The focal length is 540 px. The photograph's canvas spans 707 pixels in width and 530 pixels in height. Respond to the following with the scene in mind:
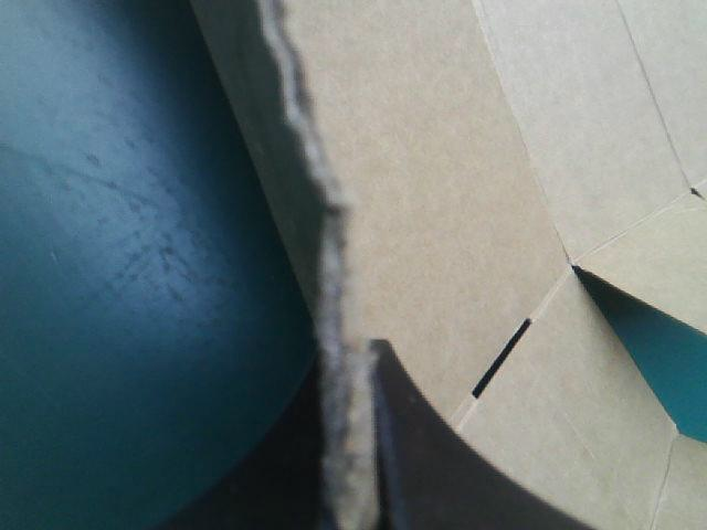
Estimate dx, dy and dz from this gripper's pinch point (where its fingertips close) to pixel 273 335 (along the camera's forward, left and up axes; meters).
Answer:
(0.122, 0.035, -0.012)

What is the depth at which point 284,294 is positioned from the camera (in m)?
0.246

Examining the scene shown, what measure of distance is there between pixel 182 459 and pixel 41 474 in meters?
0.052

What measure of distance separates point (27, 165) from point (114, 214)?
38 mm

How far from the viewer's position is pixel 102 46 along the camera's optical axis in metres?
0.238

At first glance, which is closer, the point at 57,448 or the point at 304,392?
the point at 304,392

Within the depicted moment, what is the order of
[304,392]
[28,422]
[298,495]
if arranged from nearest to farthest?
[298,495], [304,392], [28,422]

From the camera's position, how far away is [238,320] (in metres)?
0.239

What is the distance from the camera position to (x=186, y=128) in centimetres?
24.4

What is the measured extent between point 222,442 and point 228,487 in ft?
0.579

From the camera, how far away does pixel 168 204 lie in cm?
23.7

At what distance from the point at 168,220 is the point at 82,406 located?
8.2cm

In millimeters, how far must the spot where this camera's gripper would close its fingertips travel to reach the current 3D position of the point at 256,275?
132

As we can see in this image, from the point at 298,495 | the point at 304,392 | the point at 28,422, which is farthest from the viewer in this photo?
the point at 28,422

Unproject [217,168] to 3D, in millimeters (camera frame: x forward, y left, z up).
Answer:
(246, 59, 31)

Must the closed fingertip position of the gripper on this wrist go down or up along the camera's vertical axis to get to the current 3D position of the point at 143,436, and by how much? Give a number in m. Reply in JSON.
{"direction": "down", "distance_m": 0.049}

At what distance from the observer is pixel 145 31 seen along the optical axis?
0.804 ft

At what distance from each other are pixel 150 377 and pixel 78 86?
0.126 metres

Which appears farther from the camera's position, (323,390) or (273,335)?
(273,335)

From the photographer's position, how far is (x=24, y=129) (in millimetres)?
224

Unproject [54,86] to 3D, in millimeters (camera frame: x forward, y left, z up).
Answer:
(230, 122, 63)

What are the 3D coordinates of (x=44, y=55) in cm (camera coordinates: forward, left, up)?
(23.0, 12.7, 7.6)

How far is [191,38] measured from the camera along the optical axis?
251 mm

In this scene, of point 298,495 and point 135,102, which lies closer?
point 298,495

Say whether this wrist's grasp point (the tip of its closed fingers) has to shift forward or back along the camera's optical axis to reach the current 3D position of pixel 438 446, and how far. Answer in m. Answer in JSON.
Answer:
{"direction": "back", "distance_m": 0.043}

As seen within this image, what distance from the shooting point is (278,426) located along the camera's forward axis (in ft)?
0.273

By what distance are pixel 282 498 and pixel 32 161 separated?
209mm
